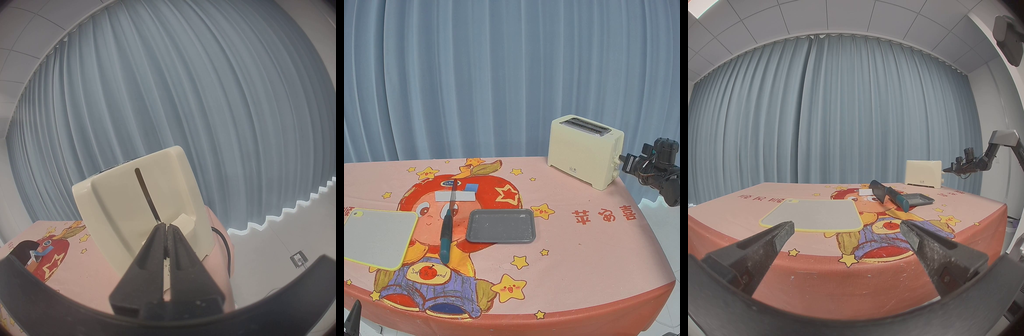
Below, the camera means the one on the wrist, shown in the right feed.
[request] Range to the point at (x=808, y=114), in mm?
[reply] approx. 1096 mm
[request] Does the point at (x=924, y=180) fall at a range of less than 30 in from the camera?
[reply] yes
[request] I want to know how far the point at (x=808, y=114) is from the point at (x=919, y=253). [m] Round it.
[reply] approx. 1.33 m
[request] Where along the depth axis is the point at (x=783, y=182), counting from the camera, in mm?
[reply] approx. 1089 mm
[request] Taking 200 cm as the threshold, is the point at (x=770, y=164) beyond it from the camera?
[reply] no
